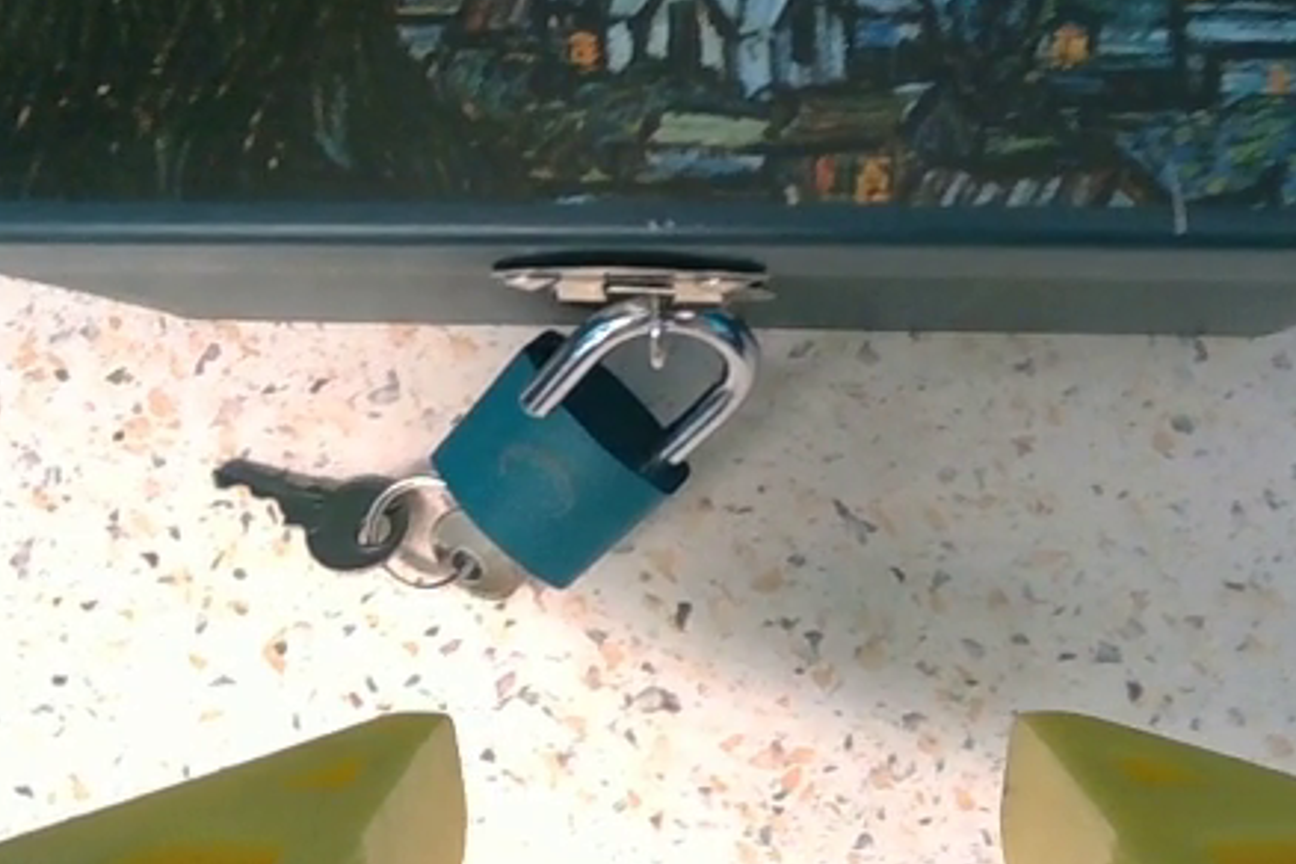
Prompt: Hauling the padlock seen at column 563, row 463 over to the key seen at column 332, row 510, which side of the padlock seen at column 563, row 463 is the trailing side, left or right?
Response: right

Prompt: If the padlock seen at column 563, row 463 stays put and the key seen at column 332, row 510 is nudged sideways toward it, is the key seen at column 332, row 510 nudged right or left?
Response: right

